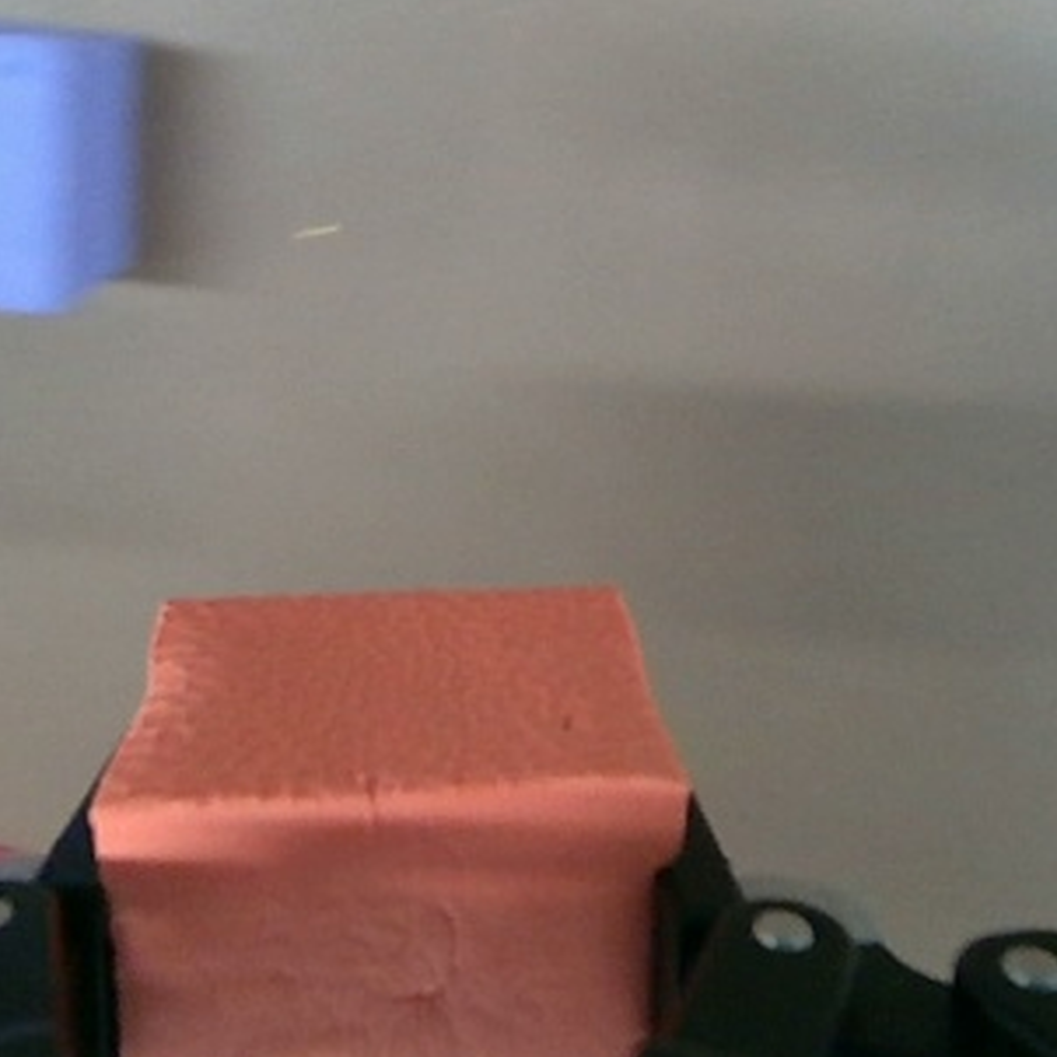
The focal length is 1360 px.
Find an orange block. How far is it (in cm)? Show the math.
Pixel: (386, 820)
Edges: (106, 875), (652, 875)
Size in the image = 652 - 106 = 546 px
Real size: about 5.0 cm
Distance from the camera = focal length * real size / size in the image = 1360 * 5.0 / 546 = 12.5 cm
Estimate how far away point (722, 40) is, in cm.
32.6
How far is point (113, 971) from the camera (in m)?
0.128
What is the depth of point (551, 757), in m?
0.128
